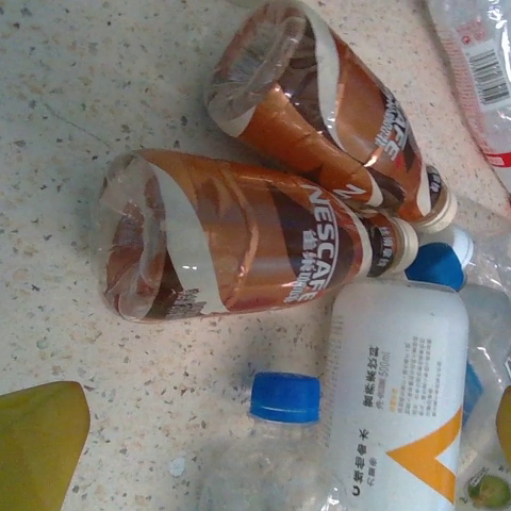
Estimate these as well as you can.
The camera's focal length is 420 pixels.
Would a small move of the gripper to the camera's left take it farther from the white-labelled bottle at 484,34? yes
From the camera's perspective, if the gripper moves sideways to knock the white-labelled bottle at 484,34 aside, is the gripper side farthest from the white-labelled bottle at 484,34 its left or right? left
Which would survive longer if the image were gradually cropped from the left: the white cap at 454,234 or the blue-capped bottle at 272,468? the white cap
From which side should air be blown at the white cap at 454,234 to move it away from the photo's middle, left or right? left
